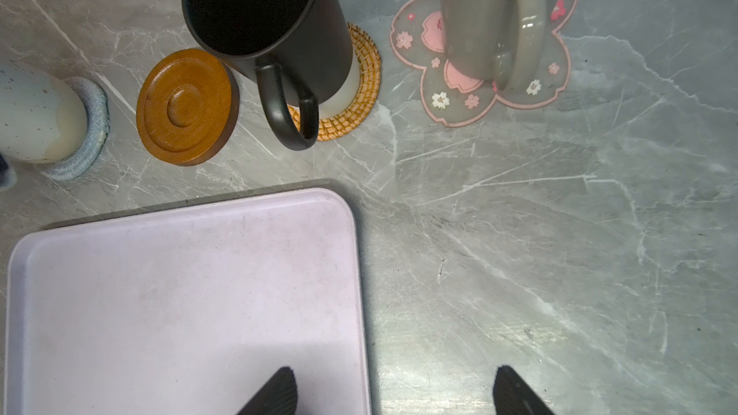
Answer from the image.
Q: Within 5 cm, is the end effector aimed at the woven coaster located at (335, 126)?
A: no
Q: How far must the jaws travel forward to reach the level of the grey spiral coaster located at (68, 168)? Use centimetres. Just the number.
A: 23.8
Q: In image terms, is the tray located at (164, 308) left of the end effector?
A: yes
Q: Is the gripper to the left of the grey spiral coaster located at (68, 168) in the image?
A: no
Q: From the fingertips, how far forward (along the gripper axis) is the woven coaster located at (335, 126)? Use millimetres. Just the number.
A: 200
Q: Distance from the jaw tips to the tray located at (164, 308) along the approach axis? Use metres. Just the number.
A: 0.148
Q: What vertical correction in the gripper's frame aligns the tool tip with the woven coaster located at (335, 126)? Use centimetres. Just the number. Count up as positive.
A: 4.2
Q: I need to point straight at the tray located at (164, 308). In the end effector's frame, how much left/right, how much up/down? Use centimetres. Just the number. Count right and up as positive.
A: [-21.9, -10.8]
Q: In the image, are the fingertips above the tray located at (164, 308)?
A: no
